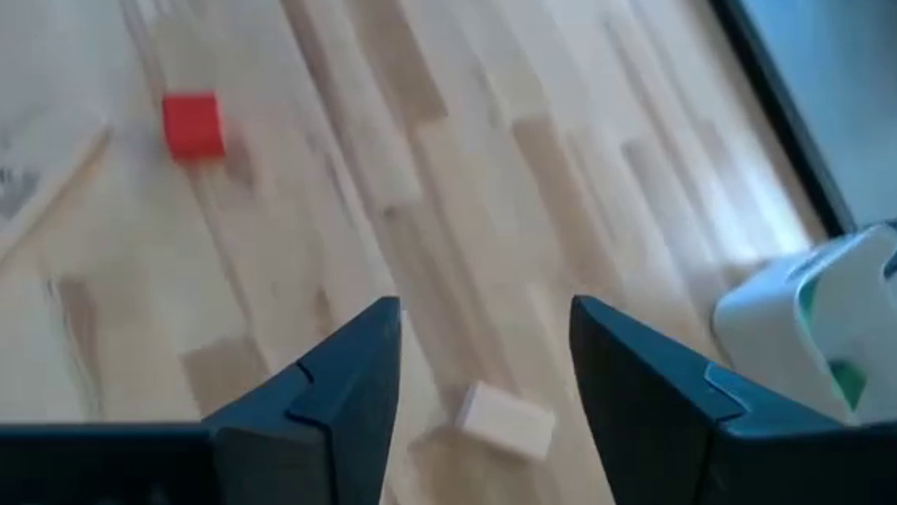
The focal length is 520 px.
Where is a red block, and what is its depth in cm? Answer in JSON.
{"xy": [195, 140], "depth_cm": 29.9}
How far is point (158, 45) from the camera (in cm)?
33.4
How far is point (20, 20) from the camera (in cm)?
31.1
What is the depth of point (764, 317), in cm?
37.6
